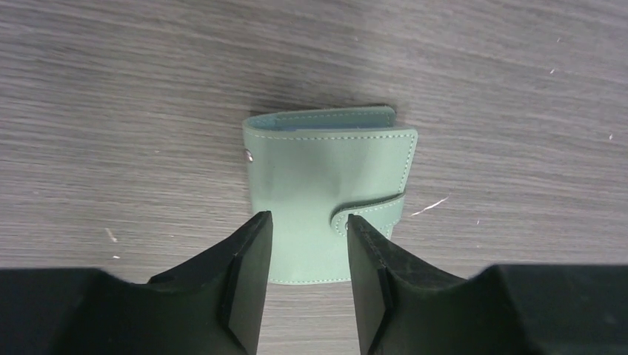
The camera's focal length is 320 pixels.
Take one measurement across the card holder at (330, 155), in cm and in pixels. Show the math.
True size ≈ 7.9 cm
Edge pixels: (251, 201), (404, 191)
Size in pixels = √((404 − 251)² + (201 − 191)²) = 153 px
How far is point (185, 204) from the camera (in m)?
0.17
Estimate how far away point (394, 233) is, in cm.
20.8
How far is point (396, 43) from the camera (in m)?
0.14
